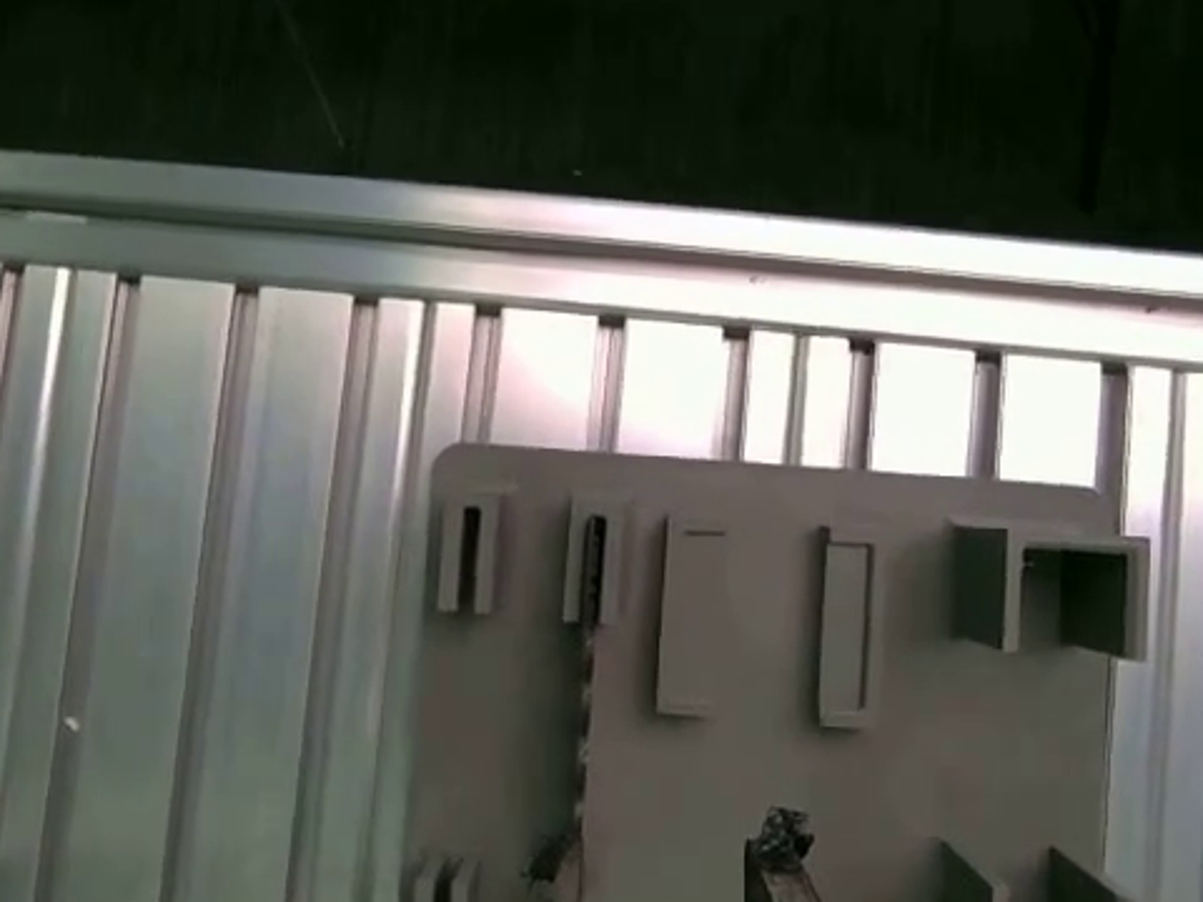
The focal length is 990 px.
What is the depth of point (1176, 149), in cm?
111.6
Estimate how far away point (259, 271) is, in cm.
31.9
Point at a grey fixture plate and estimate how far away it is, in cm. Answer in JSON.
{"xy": [848, 647], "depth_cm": 29.0}
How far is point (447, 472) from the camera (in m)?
0.305
